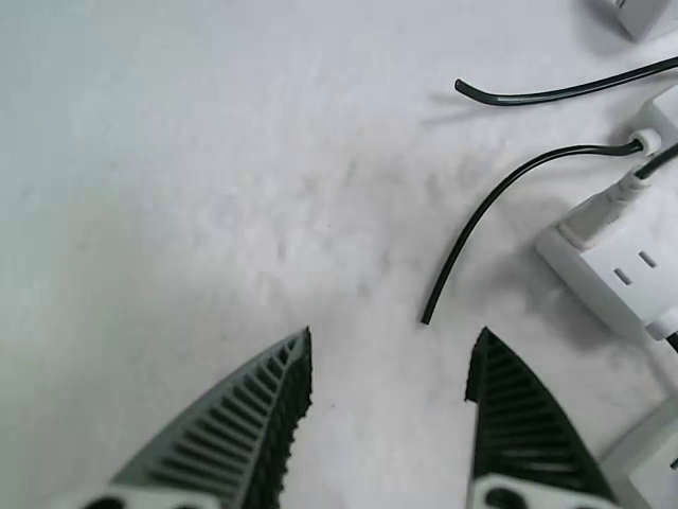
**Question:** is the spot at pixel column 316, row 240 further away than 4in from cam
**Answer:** Yes.

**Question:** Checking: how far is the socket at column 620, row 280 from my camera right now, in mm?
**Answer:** Approx. 163mm.

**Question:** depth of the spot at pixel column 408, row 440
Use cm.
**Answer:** Approx. 16.3cm.

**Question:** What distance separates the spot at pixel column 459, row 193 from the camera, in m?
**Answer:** Approx. 0.190m.

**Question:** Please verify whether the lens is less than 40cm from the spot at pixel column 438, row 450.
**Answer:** Yes.

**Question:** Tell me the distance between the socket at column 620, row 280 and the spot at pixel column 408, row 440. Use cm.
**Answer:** Approx. 8.9cm.

